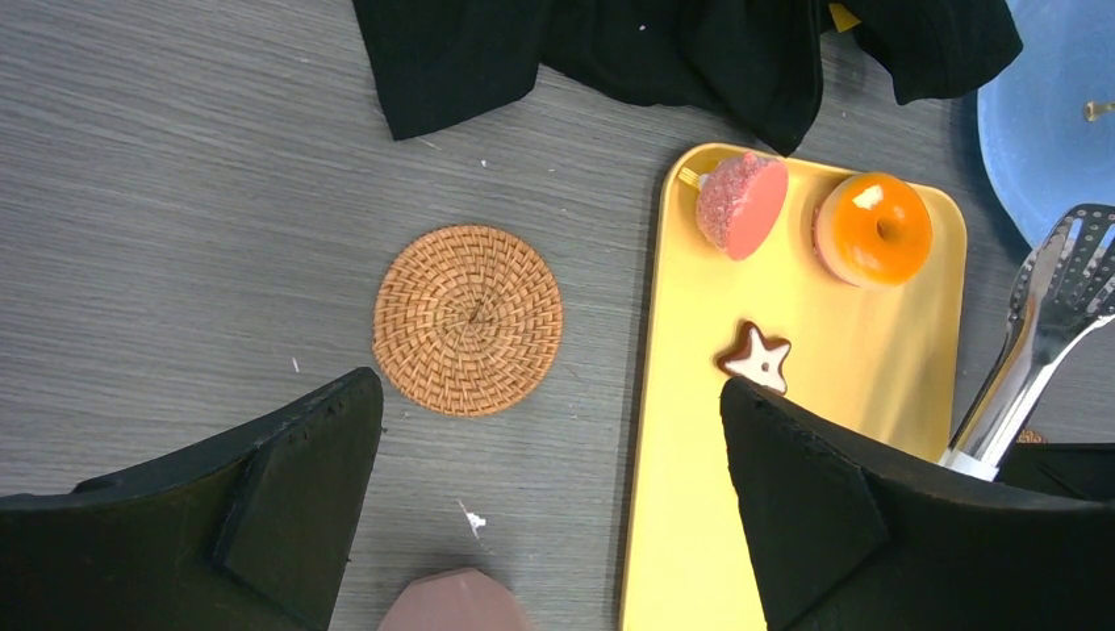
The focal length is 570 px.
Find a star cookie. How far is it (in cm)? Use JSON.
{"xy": [755, 359], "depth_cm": 32.9}
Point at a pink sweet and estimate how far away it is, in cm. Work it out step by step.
Position in the image: (740, 203)
Edge pixels: (724, 253), (754, 154)
Span in pixels = √((754 - 724)² + (253 - 154)²) = 103 px
Real span ≈ 5.1 cm
Distance from the camera = focal length · real span / span in pixels = 570 · 5.1 / 103 = 28.2 cm
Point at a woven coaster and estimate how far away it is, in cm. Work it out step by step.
Position in the image: (468, 320)
Edge pixels: (468, 225), (468, 416)
Span in pixels = 416 - 225 = 191 px
Real span ≈ 9.8 cm
Distance from the camera = focal length · real span / span in pixels = 570 · 9.8 / 191 = 29.2 cm
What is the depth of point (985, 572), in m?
0.057
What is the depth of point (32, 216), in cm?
24.3
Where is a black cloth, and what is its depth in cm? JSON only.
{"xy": [618, 54], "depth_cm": 29.3}
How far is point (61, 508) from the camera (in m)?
0.054
